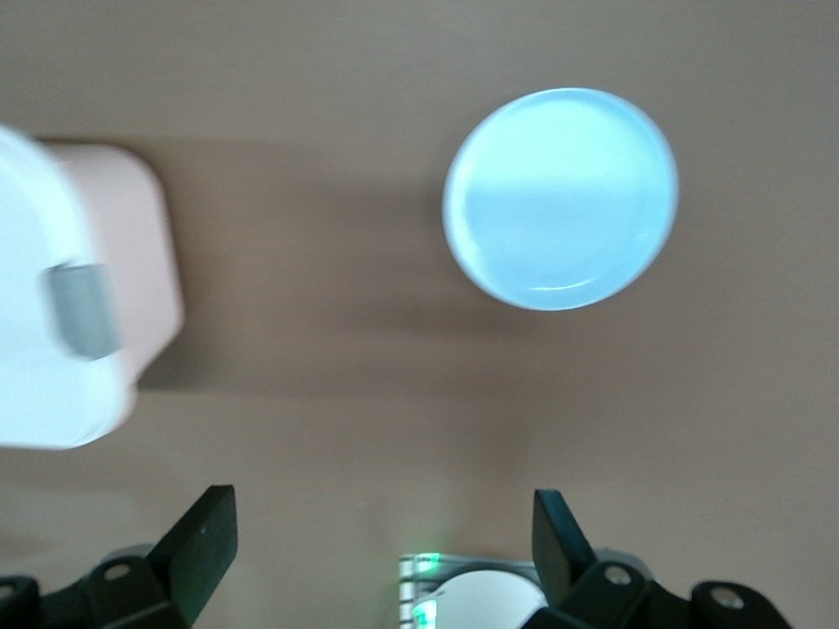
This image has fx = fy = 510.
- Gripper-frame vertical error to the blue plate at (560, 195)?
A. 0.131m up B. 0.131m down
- A
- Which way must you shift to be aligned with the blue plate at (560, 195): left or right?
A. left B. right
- B
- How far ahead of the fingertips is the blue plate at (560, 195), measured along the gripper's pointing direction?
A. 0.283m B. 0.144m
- A
